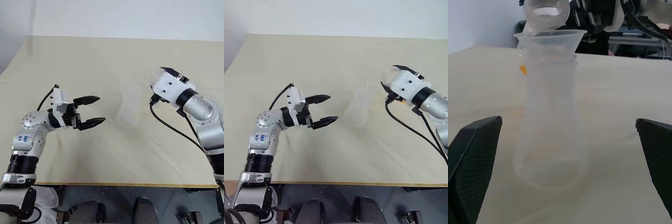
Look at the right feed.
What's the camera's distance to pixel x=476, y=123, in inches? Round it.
About 3in
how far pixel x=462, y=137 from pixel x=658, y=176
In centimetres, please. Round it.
About 8cm
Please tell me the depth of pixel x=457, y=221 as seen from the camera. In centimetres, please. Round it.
About 6cm
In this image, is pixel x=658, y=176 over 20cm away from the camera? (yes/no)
No
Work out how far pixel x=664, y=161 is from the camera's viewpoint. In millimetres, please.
About 78mm
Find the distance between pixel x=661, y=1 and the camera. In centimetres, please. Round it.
About 26cm
